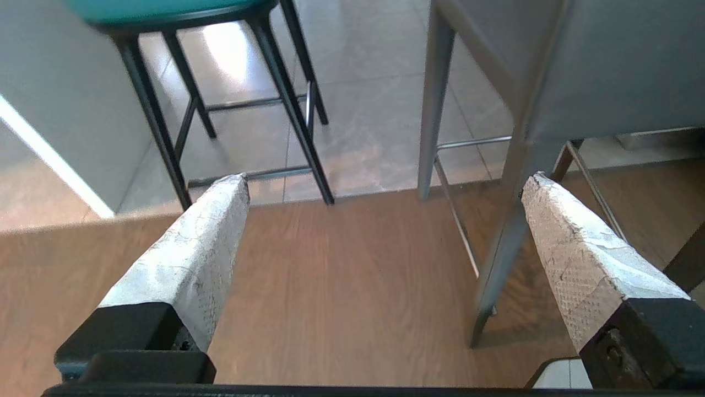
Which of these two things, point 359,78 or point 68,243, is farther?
point 359,78

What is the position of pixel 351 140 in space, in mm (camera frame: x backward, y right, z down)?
(-1200, -10, -200)

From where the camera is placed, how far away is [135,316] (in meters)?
0.071

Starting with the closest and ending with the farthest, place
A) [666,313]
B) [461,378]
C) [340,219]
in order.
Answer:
[666,313] < [461,378] < [340,219]

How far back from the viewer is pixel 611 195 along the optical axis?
3.166 ft

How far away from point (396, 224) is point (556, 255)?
86.3 cm

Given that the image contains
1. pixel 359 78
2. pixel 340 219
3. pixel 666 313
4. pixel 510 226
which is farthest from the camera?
pixel 359 78

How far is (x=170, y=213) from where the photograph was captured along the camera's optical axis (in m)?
1.047

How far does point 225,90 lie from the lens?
1478mm

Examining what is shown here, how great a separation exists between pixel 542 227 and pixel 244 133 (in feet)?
4.158

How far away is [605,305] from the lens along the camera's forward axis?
80mm

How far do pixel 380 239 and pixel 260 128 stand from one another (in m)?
0.641

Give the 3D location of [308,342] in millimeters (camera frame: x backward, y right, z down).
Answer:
(-777, -100, 307)

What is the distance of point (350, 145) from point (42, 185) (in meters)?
1.029

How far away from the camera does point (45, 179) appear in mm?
1199

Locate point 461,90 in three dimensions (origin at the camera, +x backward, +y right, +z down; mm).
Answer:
(-1332, 396, -410)

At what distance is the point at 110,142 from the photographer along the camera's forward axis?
105.9cm

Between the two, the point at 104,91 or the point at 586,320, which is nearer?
the point at 586,320

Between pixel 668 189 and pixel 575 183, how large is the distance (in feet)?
0.747

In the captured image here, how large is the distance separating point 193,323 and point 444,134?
1177mm

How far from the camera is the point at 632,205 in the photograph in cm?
93.8

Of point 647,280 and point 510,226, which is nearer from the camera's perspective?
point 647,280

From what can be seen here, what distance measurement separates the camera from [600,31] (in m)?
0.264
